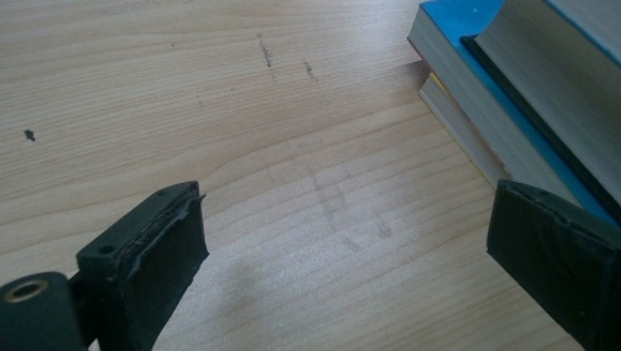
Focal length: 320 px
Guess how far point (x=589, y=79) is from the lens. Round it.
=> 4 inches
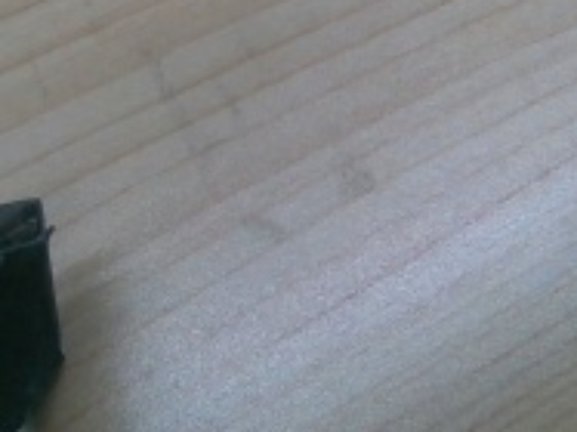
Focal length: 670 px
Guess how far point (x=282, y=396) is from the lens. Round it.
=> 4 inches
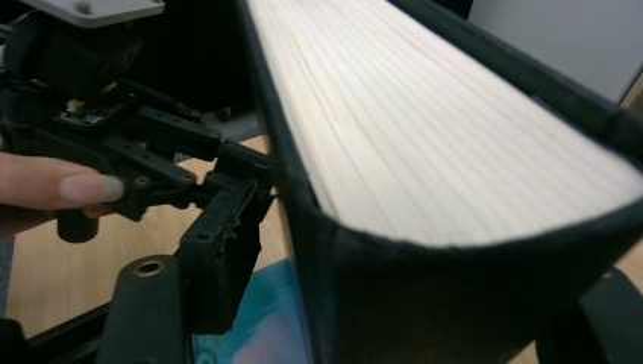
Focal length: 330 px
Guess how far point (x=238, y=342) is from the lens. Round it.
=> 9 inches
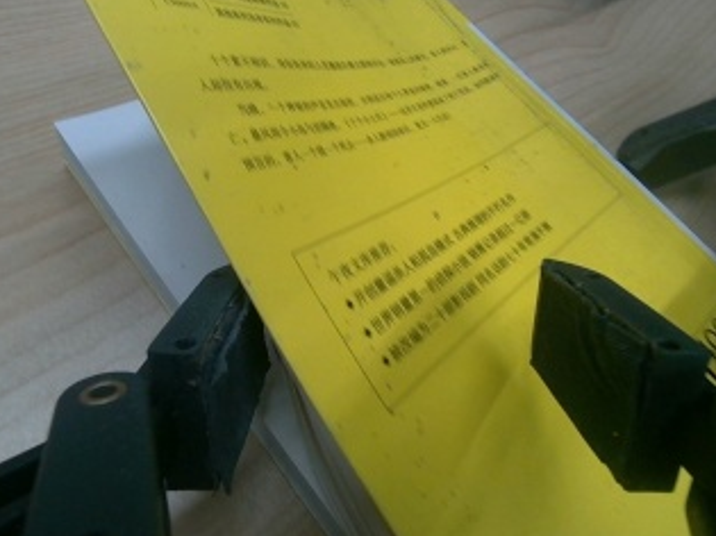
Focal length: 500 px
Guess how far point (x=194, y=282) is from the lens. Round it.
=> 5 inches
